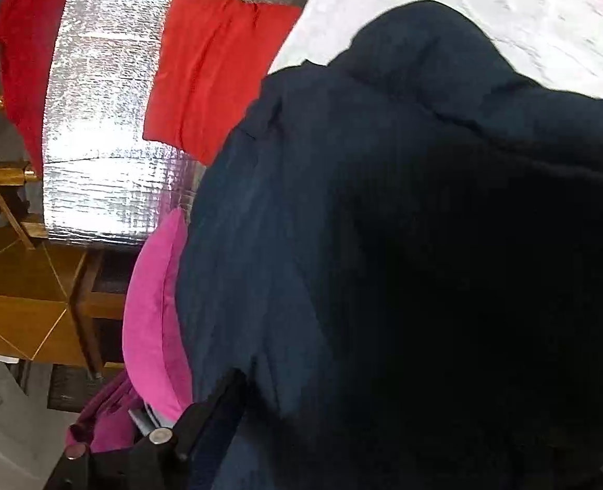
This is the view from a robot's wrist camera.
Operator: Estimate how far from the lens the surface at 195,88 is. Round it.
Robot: 65 cm.
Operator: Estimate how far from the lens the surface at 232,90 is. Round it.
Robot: 60 cm.
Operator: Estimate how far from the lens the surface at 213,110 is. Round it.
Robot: 64 cm.
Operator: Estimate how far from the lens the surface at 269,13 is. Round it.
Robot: 53 cm.
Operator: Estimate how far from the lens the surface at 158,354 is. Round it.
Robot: 55 cm.
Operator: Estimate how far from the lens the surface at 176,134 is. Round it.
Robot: 74 cm.
